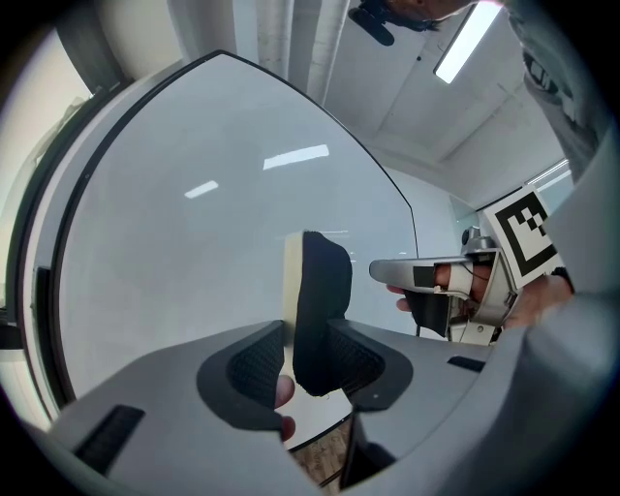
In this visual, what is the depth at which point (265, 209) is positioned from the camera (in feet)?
0.69

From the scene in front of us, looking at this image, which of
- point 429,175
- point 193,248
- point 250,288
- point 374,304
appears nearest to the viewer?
point 193,248

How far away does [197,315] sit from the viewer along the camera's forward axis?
0.442 ft

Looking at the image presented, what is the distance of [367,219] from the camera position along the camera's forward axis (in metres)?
0.41

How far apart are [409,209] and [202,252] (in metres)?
1.06

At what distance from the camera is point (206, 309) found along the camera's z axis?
0.470 feet

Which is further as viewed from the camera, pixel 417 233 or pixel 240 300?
pixel 417 233

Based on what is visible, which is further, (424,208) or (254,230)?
(424,208)

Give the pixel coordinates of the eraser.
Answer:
[319, 290]

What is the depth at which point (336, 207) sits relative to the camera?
322 mm

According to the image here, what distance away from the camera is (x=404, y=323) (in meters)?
0.51

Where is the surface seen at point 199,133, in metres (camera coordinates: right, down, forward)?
(-0.163, -0.170, 0.152)

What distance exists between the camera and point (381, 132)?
1798 mm

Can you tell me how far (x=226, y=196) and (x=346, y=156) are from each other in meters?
0.38

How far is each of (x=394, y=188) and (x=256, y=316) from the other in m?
0.83

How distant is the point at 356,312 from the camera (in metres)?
0.32

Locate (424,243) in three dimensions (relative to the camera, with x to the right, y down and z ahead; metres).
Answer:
(1.203, -0.040, 1.281)

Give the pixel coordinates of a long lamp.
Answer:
(472, 40)

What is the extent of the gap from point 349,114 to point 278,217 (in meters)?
2.26
